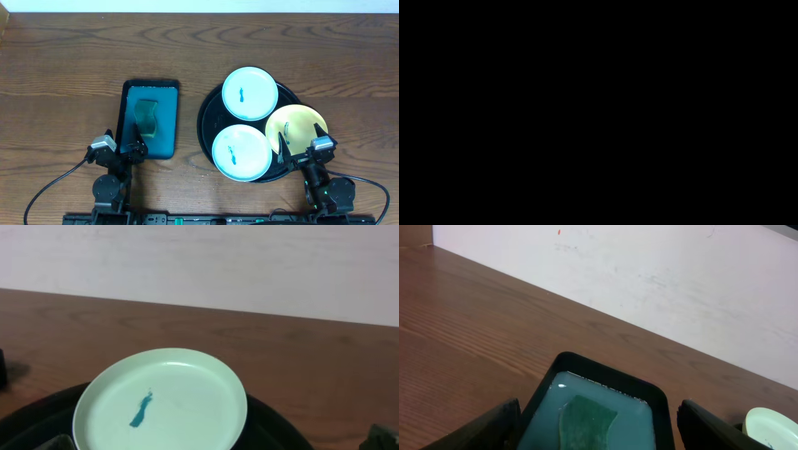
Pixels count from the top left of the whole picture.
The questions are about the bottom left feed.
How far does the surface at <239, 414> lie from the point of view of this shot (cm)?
31 centimeters
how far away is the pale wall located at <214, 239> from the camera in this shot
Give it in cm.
57 centimeters
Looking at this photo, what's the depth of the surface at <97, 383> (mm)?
350 millimeters
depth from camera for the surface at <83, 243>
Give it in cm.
65 centimeters
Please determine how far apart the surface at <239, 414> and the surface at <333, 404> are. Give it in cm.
13 centimeters
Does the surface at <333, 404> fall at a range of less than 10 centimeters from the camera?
No
